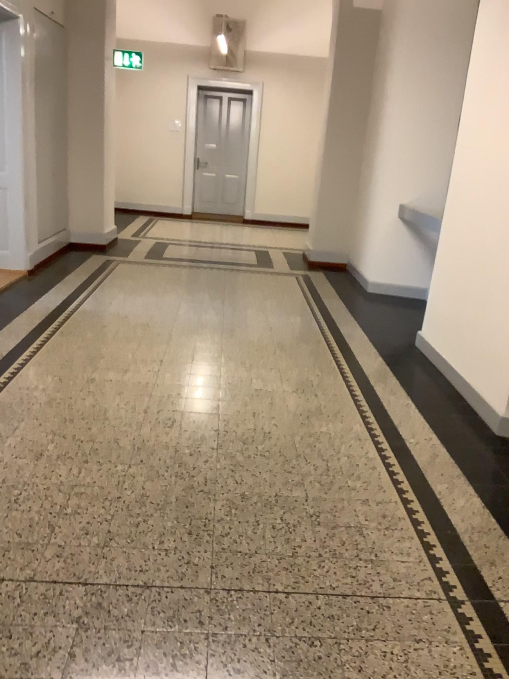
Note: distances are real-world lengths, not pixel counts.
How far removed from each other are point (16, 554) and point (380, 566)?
1313 millimetres

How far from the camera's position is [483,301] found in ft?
12.6

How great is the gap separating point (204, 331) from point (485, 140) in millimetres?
2386

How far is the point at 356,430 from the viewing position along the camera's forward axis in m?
3.42

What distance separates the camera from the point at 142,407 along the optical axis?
3465 millimetres

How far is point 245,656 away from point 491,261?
2.77 meters

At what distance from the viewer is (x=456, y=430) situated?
347 cm

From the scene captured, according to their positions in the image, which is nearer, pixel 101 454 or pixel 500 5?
pixel 101 454

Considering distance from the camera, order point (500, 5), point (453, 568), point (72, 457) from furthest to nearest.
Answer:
1. point (500, 5)
2. point (72, 457)
3. point (453, 568)

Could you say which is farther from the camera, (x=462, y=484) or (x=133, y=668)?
(x=462, y=484)

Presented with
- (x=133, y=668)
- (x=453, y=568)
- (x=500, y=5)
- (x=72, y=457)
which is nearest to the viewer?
(x=133, y=668)

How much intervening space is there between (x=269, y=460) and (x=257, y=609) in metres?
1.02

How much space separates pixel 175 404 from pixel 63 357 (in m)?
1.00

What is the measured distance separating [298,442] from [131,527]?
43.0 inches

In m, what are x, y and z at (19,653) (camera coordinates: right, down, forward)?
(-0.68, 0.91, 1.81)

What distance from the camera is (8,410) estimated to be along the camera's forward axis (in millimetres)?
3298

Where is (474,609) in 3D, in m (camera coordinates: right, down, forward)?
(0.74, 0.92, 2.12)

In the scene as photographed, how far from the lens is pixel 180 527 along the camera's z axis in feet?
8.03

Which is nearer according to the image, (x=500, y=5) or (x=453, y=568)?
(x=453, y=568)

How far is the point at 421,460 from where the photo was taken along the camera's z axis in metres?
3.13

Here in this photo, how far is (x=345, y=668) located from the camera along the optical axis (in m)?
1.85

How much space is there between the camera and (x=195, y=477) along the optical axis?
281 cm

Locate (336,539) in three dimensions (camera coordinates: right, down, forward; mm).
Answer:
(321, 784, 2461)
